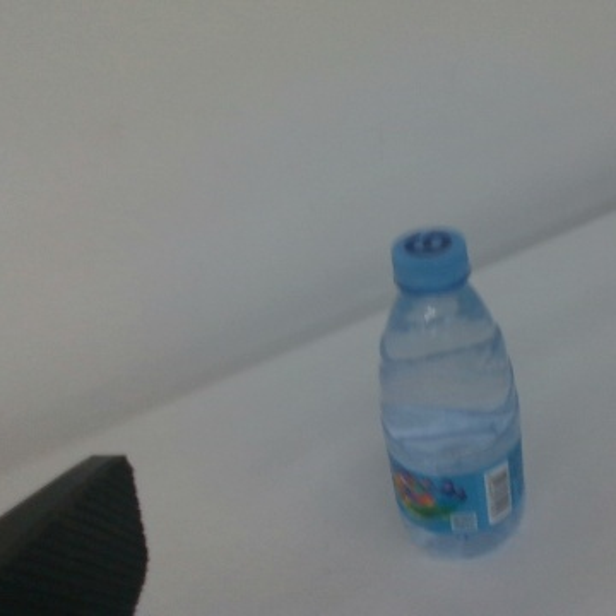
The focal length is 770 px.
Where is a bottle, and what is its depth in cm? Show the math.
Location: (450, 402)
Opposite edges: (380, 401), (514, 383)
Span in the image = √((514 - 380)² + (401 - 383)²) = 135 px
Physical span ≈ 6.0 cm
Depth = focal length × physical span / span in the image = 770 × 6.0 / 135 = 34.2 cm
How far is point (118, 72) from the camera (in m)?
0.473
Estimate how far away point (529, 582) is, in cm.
37.7
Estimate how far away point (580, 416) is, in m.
0.468
